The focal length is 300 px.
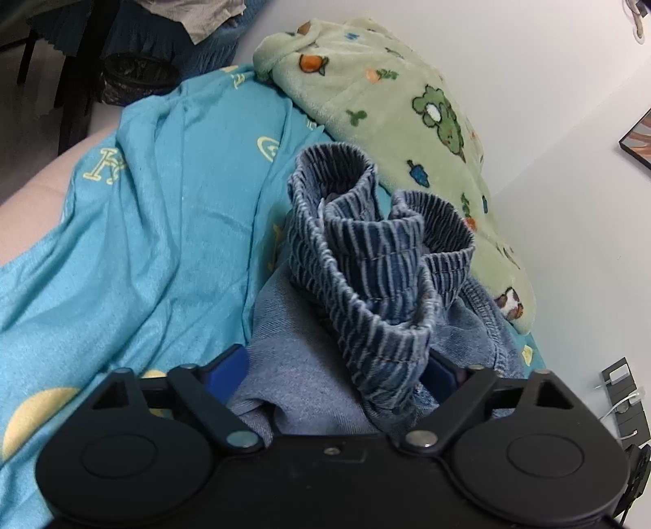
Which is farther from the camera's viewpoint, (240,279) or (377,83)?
(377,83)

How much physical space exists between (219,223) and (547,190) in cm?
124.6

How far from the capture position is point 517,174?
1.129m

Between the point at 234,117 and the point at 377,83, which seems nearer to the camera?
the point at 234,117

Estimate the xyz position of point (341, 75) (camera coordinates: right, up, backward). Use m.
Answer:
(0.017, 0.379, -0.475)

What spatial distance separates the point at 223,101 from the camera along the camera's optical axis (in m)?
0.347

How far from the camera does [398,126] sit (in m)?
0.510

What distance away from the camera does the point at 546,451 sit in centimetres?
4.6

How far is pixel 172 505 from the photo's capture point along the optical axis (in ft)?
0.120

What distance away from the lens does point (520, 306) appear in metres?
0.597

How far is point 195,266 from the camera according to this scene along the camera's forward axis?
0.626 feet

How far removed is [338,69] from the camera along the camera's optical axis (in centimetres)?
47.1

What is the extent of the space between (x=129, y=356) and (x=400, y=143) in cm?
53.4

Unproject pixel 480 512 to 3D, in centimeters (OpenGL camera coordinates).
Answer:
(2.6, -4.1, -3.7)

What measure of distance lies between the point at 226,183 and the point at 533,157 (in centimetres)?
135.5

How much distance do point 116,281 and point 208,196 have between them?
123 mm

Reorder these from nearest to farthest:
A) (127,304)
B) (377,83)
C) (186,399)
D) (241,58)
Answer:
(186,399), (127,304), (377,83), (241,58)

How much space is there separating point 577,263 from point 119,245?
3.588ft

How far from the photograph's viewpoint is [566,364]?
2.114 feet

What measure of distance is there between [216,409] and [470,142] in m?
0.813

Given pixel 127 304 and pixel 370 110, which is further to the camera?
pixel 370 110

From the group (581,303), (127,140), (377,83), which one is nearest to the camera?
(127,140)

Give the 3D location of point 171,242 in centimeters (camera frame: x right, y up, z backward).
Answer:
(-10.2, 2.3, -17.2)
